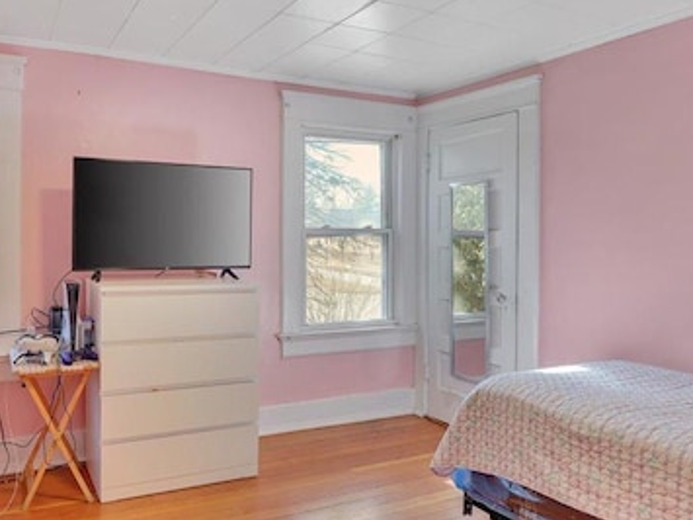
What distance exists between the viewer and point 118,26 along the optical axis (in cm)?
283

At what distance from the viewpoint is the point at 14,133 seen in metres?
2.91

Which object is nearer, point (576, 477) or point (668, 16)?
point (576, 477)

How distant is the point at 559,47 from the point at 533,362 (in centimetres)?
181

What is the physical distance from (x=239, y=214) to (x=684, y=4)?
2.39 m

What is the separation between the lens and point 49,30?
2830 mm

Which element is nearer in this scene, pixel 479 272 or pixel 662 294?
pixel 662 294

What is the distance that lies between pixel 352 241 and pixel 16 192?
7.52 ft

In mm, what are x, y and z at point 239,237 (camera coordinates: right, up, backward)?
(-657, 136, -3416)

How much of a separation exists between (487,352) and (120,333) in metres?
2.37

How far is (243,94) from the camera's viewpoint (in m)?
3.71

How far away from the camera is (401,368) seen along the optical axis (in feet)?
14.6

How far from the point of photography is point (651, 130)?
314 centimetres

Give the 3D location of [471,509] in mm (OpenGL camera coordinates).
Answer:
(515, -1065, -2601)

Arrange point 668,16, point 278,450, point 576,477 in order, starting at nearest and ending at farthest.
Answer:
point 576,477 → point 668,16 → point 278,450

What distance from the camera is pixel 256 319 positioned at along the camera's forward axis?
10.5 feet

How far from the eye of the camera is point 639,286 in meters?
3.19

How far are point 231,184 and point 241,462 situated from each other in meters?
1.58

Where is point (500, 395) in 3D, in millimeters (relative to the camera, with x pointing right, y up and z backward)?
(600, -544, -2455)

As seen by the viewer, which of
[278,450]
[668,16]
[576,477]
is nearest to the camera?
[576,477]

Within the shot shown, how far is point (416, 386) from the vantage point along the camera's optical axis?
4.49 m

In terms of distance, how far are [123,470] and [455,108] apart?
3.11 m
